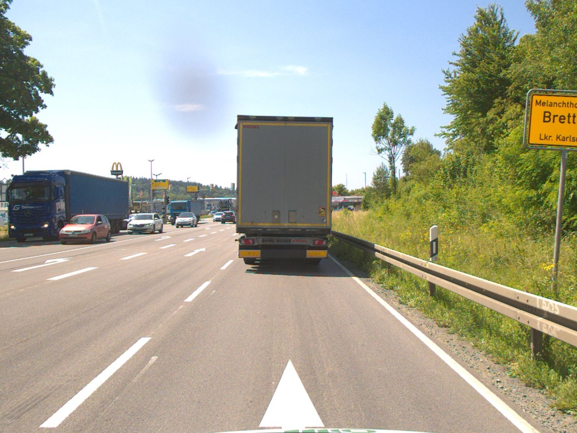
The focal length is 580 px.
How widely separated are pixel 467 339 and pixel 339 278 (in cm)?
708

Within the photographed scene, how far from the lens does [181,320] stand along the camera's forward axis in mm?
8437

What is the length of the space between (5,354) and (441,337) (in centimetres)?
515

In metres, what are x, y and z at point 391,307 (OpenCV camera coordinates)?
(1.74, 1.46, 9.75)

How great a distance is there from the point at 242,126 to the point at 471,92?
25.3 meters

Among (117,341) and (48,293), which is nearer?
(117,341)

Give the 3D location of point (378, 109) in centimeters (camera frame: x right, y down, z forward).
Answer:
(733, -837, 4749)

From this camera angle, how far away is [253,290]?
11.8 meters

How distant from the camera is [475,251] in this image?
51.4 feet

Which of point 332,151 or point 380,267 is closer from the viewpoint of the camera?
point 380,267

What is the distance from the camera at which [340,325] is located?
322 inches

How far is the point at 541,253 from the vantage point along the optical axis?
12404 mm

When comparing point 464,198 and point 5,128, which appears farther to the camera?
point 5,128

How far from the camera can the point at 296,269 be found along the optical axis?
53.6 feet

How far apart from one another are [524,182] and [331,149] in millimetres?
5660

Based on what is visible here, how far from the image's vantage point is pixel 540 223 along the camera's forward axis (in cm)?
1680

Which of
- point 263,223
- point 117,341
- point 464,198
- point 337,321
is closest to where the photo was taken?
point 117,341

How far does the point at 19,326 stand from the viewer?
7.97 metres

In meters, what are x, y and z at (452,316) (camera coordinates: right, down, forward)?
(2.38, 1.38, 8.41)

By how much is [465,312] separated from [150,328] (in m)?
4.19

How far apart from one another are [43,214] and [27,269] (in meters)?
18.8

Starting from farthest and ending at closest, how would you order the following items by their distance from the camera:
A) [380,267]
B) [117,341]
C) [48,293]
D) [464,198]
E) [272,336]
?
[464,198], [380,267], [48,293], [272,336], [117,341]

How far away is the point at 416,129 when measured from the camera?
155 ft
